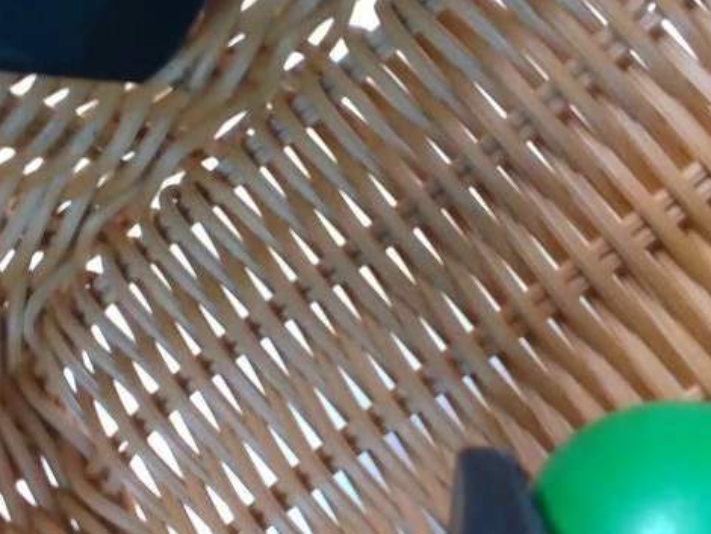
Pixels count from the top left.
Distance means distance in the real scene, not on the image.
The segment joining pixel (401, 76) and pixel (617, 112) has a length of 0.045 m.
Seen from the camera, pixel (708, 141) lies at a depth of 0.175 m.
The depth of pixel (617, 112) is 0.180 m.
